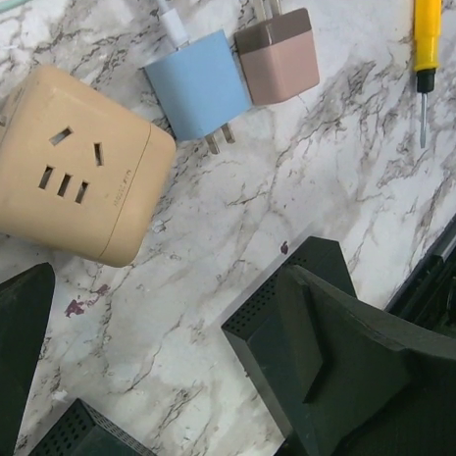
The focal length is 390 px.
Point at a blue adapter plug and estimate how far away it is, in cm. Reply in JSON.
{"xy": [200, 90], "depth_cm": 18.6}
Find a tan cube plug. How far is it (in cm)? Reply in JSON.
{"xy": [277, 48], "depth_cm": 21.1}
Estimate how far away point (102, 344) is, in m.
0.205
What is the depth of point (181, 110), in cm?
19.0
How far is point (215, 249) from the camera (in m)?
0.239
